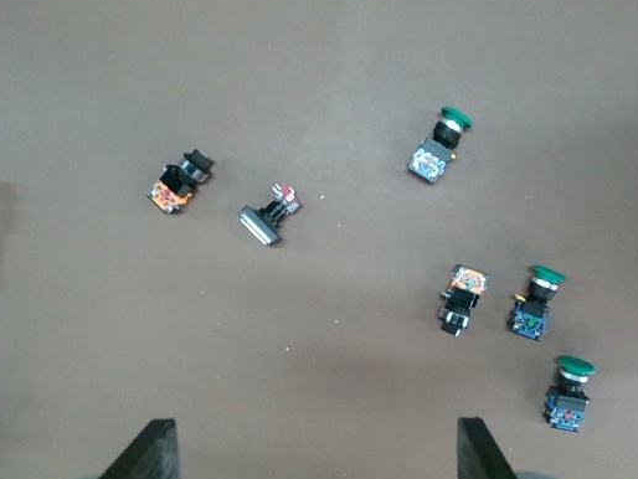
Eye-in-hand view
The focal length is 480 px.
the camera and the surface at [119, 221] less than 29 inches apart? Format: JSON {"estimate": true}
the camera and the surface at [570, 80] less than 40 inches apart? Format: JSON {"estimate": true}
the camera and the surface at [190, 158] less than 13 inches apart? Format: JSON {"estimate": false}
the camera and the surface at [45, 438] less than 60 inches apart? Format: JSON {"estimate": true}
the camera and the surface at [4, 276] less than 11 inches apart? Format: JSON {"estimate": false}
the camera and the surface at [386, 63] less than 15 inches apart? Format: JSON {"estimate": false}
